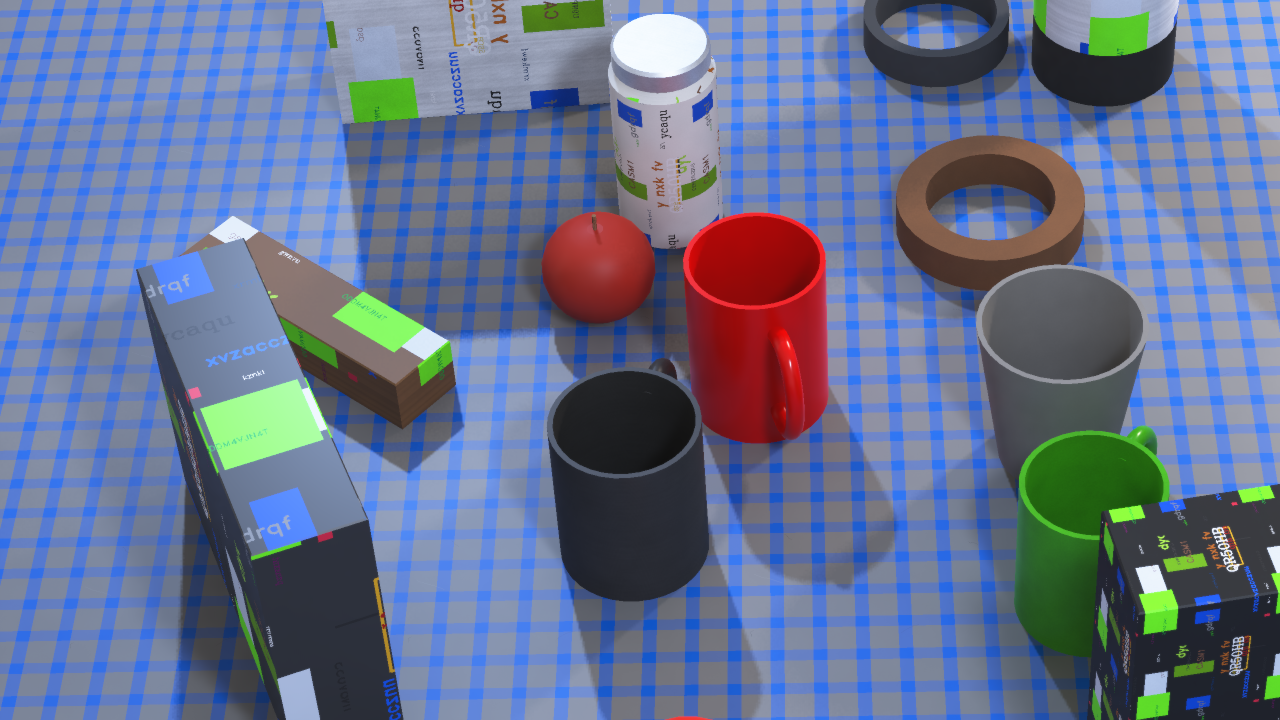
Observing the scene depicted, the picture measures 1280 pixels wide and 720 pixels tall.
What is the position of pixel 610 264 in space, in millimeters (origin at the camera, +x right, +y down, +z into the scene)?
(-17, -54, 1766)

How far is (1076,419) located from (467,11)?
48.3 centimetres

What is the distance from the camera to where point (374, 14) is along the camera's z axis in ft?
6.198

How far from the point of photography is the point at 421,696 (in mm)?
1617

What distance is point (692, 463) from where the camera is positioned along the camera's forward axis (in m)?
1.609

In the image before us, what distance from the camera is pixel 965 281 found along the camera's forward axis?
1.808 meters

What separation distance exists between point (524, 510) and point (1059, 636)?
0.303 m

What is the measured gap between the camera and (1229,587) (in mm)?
1357

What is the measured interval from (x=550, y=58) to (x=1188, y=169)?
15.51 inches

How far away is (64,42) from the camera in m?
2.024

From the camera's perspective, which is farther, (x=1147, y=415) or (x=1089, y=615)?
(x=1147, y=415)

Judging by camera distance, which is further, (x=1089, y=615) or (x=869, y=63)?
(x=869, y=63)

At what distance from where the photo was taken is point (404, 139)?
193.5 cm

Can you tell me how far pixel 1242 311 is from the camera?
1785 millimetres

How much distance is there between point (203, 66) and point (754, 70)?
353mm

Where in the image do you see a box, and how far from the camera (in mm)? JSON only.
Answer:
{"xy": [270, 489], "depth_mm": 1503}

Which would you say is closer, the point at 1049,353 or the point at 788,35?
the point at 1049,353

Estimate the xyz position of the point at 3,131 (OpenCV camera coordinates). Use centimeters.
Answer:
(-40.1, -14.4, 196.3)
